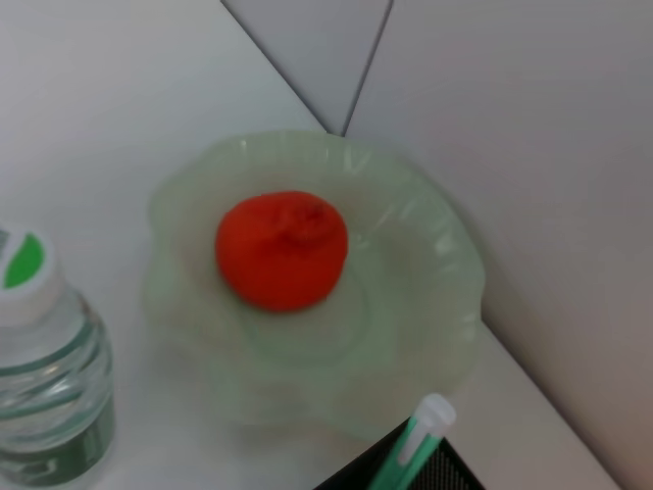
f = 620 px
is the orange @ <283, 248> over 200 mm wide No
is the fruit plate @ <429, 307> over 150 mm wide Yes
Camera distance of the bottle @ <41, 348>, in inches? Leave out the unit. 8.6
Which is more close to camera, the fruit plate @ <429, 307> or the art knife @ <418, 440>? art knife
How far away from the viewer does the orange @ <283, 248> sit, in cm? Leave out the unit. 37.6
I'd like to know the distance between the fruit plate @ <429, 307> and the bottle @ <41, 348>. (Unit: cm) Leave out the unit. 26.0
